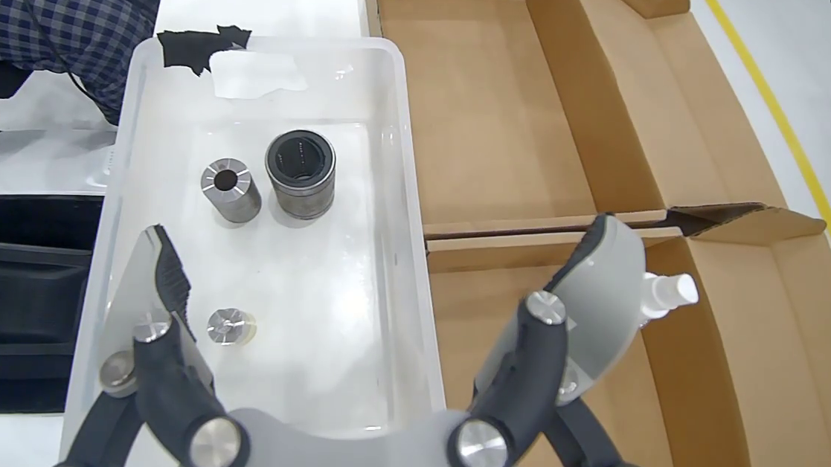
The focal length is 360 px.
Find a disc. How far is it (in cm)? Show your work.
Pixel: (230, 326)
Edges: (231, 308), (231, 345)
Apparent span = 345 - 308 = 37 px
Actual span ≈ 2.5 cm
Distance from the camera = focal length × actual span / apparent span = 360 × 2.5 / 37 = 24.3 cm
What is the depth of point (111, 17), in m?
0.493
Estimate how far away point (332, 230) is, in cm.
32.0
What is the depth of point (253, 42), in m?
0.263
